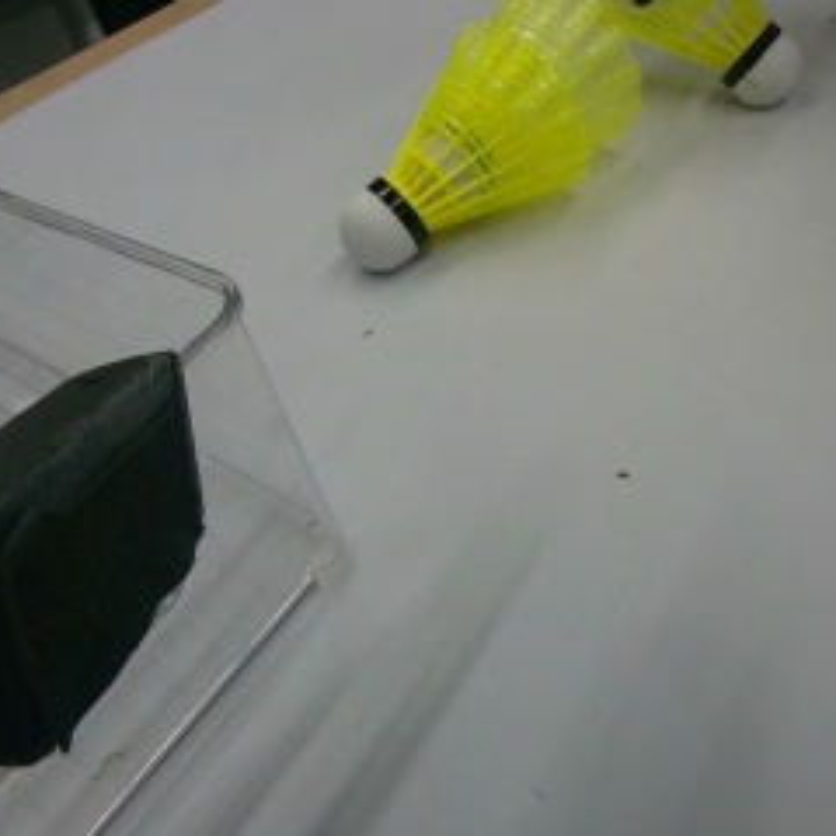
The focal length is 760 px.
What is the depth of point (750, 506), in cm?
17.8
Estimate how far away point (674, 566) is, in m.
0.170
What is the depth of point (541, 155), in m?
0.253
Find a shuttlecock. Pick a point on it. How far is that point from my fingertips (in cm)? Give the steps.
Where the fingertips would meet: pixel (555, 431), depth ≈ 11.2 cm
Shuttlecock: pixel (534, 95), depth ≈ 24.5 cm
Ahead = object depth - fingertip depth = 24.5 - 11.2 = 13.3 cm
Right of the fingertips ≈ 0.5 cm
Down from the fingertips ≈ -10.7 cm
Total distance = √(ahead² + right² + down²) = √(13.3² + 0.5² + (-10.7)²) = 17.1 cm
